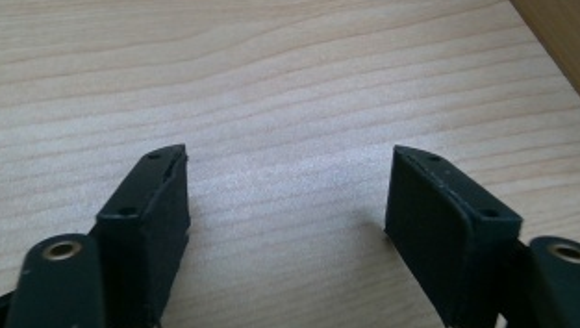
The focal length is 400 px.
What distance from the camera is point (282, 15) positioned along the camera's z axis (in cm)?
14.5

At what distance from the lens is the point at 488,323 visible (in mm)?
74

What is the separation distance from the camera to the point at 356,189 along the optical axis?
0.384 feet

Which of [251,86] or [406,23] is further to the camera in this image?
[406,23]

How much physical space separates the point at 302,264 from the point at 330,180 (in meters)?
0.026

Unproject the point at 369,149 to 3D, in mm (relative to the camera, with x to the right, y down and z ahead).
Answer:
(24, -5, 124)

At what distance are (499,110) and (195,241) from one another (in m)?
0.105

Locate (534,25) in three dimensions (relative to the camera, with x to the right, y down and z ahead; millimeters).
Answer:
(89, -51, 154)

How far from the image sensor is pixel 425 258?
81 millimetres

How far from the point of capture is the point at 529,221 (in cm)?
12.0

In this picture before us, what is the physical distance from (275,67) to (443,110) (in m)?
0.056

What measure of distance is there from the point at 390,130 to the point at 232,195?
0.053 metres

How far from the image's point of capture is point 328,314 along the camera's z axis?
10.0cm

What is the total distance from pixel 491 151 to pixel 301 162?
0.059m

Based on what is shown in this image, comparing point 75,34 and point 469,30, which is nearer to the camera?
point 75,34

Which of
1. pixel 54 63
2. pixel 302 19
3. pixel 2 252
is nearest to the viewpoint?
pixel 2 252

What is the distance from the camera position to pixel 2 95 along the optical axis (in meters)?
0.116

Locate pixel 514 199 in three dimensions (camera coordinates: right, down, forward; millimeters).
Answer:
(64, 10, 123)

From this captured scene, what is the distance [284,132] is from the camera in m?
0.123

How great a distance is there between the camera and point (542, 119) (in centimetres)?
13.7

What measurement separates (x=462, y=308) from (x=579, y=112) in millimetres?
103

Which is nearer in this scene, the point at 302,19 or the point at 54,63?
the point at 54,63

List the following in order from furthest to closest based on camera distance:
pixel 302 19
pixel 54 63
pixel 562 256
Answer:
pixel 302 19, pixel 54 63, pixel 562 256
